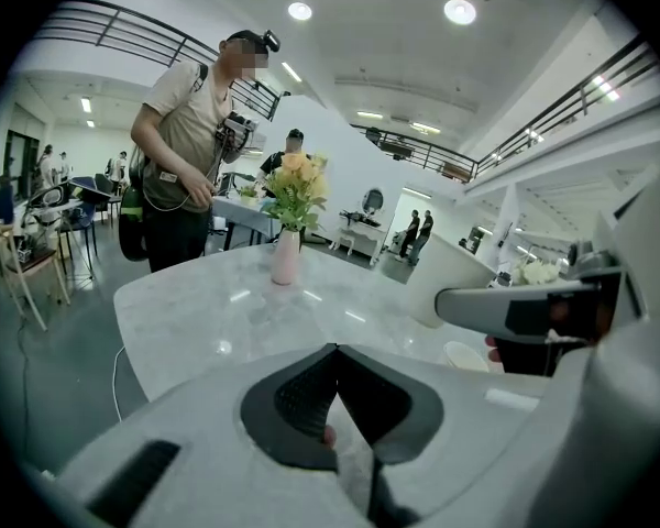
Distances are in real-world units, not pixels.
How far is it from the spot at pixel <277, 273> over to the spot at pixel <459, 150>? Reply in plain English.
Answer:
The distance of the spot at pixel <277, 273> from the spot at pixel <459, 150> is about 380.3in.
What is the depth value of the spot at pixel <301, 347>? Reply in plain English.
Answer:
From the lens, the spot at pixel <301, 347> is about 9.4in away.
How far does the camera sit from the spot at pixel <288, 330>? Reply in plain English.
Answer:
Along the camera's viewing axis, the spot at pixel <288, 330> is 10.4in out.
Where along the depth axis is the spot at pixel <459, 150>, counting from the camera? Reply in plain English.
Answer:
The distance between the camera and the spot at pixel <459, 150> comes out to 219.7in.
